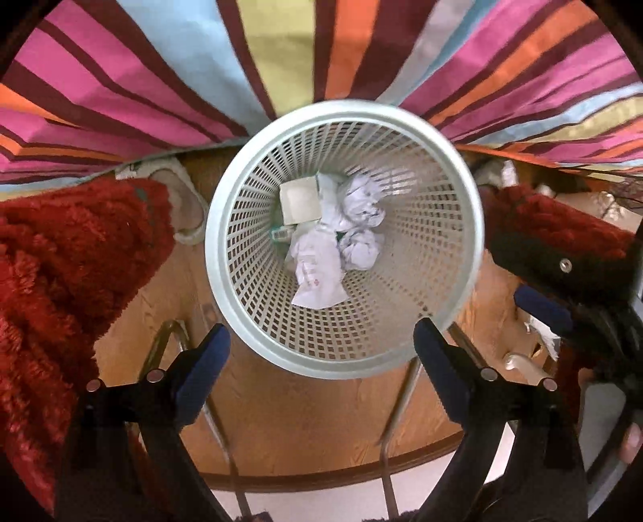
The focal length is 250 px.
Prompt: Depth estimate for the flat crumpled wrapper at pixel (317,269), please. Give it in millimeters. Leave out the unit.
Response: 291

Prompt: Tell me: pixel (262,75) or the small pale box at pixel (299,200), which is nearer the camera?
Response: pixel (262,75)

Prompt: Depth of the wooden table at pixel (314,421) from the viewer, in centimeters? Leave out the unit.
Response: 51.9

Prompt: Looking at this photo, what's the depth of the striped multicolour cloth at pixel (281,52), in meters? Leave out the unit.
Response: 0.086

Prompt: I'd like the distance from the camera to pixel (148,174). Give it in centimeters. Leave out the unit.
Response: 26.4

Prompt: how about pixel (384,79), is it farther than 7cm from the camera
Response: yes

